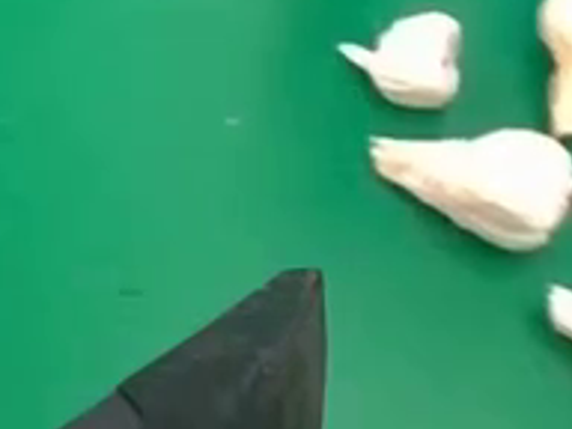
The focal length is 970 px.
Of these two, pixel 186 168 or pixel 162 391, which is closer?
pixel 162 391

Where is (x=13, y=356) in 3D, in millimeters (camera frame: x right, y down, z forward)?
(-76, 39, 286)

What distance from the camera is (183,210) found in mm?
312

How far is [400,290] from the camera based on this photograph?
30.4 cm

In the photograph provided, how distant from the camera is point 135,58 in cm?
34.0

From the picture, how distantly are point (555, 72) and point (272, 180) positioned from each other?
11.1 centimetres

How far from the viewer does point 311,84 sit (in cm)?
34.0

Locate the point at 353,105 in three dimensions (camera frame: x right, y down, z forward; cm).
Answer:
(2.4, -3.8, 33.7)

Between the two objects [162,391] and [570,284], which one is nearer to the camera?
[162,391]

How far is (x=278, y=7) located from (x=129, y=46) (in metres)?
0.056

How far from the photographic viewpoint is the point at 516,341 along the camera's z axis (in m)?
0.299

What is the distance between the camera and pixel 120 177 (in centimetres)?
31.6

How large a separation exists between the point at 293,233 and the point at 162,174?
4.7 centimetres

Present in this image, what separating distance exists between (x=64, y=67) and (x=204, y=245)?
0.082 m

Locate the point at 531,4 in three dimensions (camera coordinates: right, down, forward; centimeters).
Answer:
(9.6, -8.2, 36.7)

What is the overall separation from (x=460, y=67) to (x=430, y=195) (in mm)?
64

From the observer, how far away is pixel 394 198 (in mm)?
320

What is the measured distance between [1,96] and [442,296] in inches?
6.19

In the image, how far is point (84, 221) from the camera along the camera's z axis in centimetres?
30.8

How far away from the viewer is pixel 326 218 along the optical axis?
315 mm
